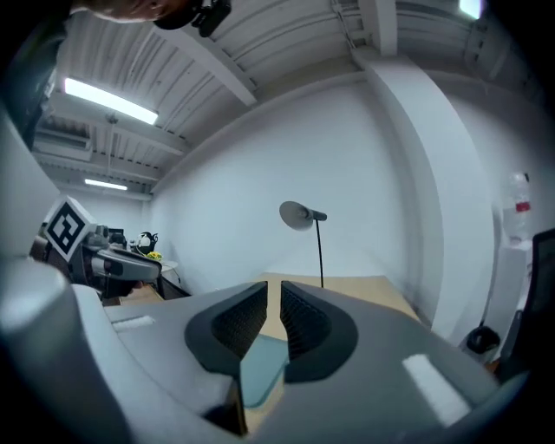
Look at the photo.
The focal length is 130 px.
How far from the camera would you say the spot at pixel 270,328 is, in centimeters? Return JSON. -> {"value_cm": 46.6}
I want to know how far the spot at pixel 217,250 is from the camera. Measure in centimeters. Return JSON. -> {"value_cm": 142.8}
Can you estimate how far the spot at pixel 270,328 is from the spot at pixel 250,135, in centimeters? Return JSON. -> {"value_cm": 178.4}
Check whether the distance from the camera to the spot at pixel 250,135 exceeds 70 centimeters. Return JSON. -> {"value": true}
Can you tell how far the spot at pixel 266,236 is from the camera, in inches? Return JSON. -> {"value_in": 45.7}
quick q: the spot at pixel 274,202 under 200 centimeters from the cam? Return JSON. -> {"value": true}
